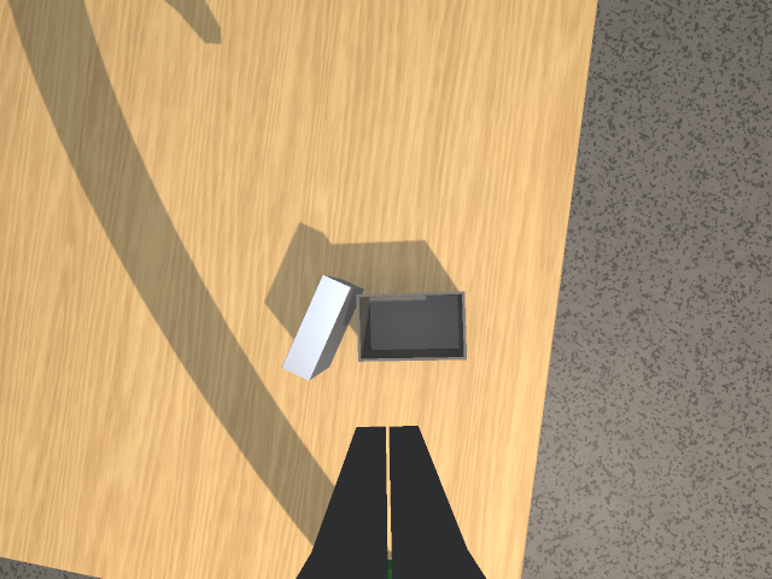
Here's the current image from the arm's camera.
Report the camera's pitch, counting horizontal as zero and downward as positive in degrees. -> 84
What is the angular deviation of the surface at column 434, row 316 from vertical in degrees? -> 90
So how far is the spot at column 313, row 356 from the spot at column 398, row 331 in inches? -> 4
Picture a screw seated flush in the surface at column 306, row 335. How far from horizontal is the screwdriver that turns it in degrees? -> 90
